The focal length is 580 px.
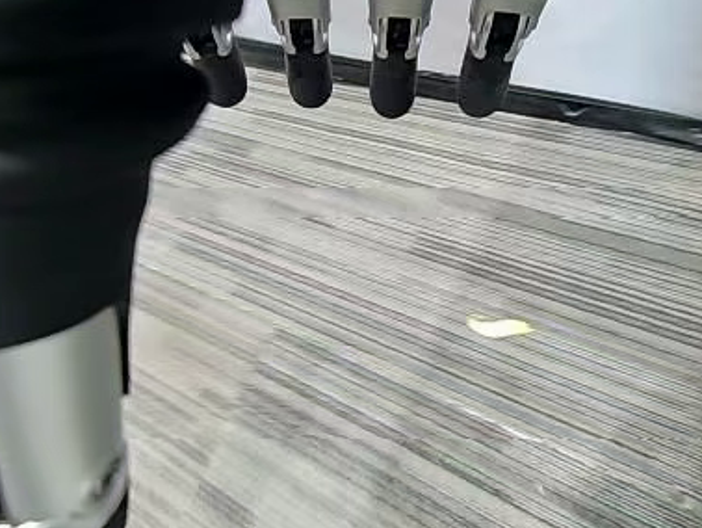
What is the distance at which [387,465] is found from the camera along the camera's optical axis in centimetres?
64.5

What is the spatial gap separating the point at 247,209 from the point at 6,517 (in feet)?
2.67

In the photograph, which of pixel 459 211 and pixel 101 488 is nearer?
pixel 101 488

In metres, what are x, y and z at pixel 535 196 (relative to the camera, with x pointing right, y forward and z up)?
(0.227, 0.717, 0.084)

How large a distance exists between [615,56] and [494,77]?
0.56 m

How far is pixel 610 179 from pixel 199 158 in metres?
0.63

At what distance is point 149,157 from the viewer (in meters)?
0.07

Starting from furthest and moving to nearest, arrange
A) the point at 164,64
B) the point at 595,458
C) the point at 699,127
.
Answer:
the point at 699,127 > the point at 595,458 > the point at 164,64

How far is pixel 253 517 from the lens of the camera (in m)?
0.68

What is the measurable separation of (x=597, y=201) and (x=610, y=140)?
0.09m

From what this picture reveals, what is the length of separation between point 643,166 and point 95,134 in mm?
729

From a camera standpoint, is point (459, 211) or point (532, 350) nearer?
point (532, 350)

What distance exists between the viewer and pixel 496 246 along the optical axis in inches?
27.86

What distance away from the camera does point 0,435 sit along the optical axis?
0.244 ft

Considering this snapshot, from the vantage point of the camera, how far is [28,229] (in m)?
0.06

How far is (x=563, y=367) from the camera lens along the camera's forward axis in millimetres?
618

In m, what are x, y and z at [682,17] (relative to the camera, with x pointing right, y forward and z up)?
(0.313, 0.546, 0.233)

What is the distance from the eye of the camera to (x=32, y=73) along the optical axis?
0.184ft

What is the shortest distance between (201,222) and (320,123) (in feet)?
0.79

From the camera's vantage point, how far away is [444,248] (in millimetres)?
731

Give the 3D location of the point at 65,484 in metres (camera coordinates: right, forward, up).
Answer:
(-0.040, 0.082, -0.030)

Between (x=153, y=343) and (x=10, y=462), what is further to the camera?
(x=153, y=343)

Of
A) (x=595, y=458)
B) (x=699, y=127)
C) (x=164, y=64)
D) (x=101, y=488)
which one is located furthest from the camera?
(x=699, y=127)
